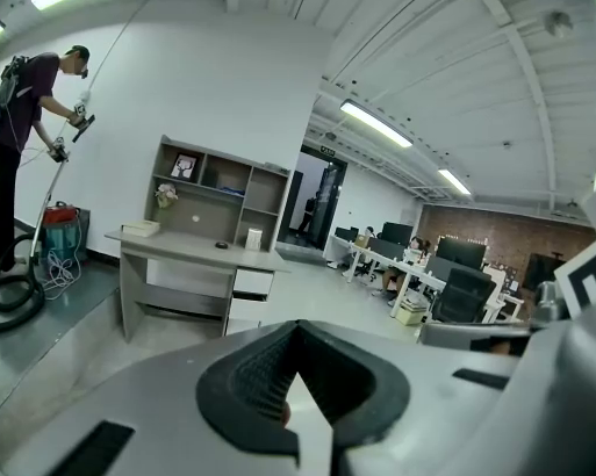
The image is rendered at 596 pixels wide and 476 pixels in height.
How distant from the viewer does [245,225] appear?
1.264 meters

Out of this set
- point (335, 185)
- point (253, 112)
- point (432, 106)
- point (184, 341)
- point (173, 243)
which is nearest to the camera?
point (173, 243)

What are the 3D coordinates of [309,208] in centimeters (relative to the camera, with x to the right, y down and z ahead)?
(30.8, -78.2, 458.3)

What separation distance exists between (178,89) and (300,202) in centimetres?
373.0

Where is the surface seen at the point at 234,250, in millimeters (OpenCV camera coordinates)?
(-394, 76, 1043)

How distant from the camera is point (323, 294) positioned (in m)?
2.541

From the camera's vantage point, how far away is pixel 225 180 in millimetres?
1153

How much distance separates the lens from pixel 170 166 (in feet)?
3.185

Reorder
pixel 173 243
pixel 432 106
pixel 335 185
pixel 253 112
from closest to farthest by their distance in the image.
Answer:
pixel 173 243 → pixel 253 112 → pixel 432 106 → pixel 335 185

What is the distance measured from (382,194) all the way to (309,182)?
2097 mm

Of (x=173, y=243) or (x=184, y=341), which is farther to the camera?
(x=184, y=341)

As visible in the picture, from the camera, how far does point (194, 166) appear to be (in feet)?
3.370

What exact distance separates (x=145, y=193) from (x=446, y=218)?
632.6 centimetres

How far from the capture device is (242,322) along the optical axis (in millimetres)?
1037

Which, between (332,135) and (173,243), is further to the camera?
(332,135)

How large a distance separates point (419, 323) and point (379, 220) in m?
3.126

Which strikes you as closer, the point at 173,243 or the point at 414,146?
the point at 173,243

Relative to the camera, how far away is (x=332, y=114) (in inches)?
103.19

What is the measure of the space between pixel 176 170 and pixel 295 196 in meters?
3.522

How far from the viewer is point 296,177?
14.045 feet

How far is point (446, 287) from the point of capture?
155.3 centimetres

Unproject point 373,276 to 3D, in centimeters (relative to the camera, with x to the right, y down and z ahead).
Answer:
(174.2, 89.9, 385.3)

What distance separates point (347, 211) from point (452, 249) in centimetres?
280.5
